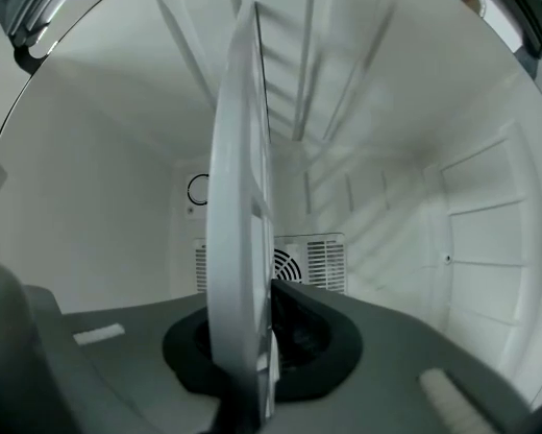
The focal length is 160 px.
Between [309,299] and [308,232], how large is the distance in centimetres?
12.3

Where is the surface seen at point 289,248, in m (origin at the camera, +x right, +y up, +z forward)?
(0.023, -0.040, 0.193)

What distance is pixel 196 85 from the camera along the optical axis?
0.337ft

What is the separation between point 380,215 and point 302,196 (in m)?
0.115

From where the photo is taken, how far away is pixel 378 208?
7.66 inches

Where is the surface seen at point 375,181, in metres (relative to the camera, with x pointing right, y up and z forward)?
(0.151, 0.050, 0.199)

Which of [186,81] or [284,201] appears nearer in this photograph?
[186,81]

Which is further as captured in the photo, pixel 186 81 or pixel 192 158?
pixel 192 158

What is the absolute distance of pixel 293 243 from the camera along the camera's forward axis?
0.194 meters

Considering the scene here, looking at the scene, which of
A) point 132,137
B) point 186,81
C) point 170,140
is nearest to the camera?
point 186,81

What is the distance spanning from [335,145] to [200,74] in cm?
18.4

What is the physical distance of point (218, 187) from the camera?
0.051m

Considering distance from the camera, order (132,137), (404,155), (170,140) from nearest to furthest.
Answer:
1. (132,137)
2. (170,140)
3. (404,155)

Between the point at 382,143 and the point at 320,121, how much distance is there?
0.368 ft

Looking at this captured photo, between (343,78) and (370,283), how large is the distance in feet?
0.775

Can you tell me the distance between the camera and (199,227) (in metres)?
0.198

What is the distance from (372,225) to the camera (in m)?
0.193

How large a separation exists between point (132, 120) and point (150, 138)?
0.110 feet

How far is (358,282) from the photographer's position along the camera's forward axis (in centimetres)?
18.6

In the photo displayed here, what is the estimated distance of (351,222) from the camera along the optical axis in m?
0.194

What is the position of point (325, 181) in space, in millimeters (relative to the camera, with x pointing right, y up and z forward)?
(73, 48, 201)

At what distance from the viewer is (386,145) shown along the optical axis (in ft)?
0.632

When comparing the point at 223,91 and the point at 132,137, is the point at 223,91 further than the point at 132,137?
No
